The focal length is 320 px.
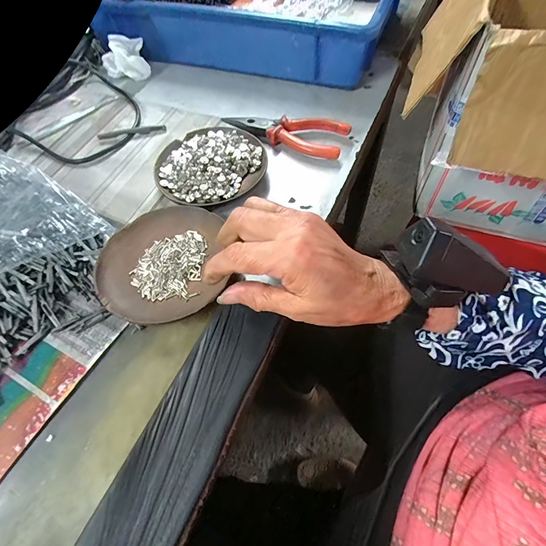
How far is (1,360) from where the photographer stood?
24.3 cm

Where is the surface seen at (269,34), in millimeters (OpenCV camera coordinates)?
(-4, -288, 391)

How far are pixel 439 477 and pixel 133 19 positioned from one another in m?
0.620

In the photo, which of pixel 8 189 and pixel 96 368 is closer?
pixel 96 368

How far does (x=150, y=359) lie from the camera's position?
9.45 inches

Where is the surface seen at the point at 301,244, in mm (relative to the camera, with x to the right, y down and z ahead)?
(17, -17, 191)

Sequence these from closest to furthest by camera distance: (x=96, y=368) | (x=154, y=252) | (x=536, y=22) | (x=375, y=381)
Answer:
1. (x=96, y=368)
2. (x=154, y=252)
3. (x=375, y=381)
4. (x=536, y=22)

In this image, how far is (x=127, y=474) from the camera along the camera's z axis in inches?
7.62

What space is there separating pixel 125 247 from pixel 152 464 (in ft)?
0.565

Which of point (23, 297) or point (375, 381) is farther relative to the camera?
point (375, 381)

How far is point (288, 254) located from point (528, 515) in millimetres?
187

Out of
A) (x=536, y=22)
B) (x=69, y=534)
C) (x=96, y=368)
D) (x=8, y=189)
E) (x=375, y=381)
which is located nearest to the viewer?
(x=69, y=534)

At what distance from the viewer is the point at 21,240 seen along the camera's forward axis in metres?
0.273

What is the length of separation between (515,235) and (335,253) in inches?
14.42

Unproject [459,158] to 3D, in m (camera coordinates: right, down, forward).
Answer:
(0.179, -0.110, 0.311)

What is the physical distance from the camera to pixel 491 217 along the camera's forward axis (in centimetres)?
41.8

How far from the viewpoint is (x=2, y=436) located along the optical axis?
0.716 feet

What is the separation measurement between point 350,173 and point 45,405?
32.6cm

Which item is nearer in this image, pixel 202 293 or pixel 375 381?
pixel 202 293

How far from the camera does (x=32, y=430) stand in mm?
218

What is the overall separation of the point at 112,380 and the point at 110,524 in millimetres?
86

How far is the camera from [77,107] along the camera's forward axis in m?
0.426

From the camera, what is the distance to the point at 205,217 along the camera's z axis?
294 millimetres
